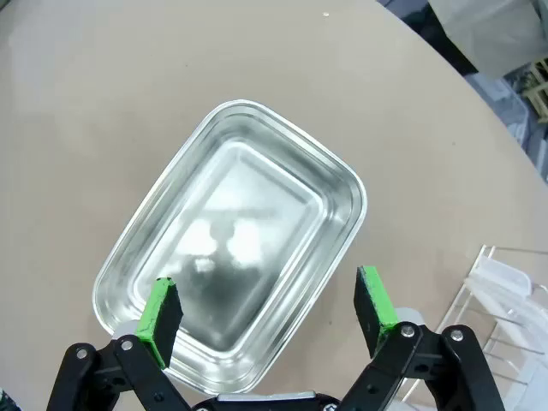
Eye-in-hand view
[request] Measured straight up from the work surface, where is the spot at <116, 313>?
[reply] 0.0 centimeters
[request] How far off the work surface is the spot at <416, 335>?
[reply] 17.1 centimeters
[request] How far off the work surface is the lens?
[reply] 25.3 centimeters
